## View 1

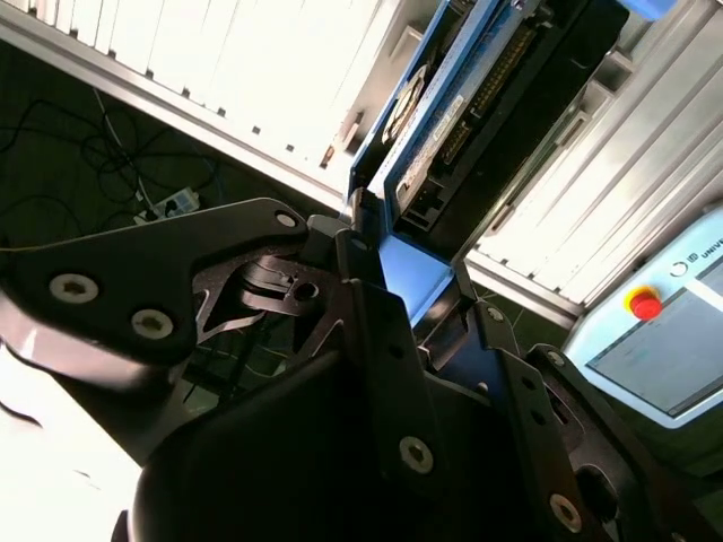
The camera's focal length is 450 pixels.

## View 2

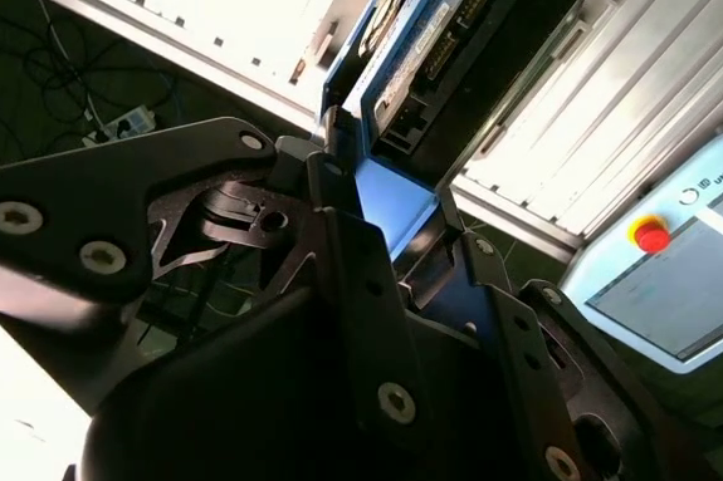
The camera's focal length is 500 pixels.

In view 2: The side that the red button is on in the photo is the right.
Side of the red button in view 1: right.
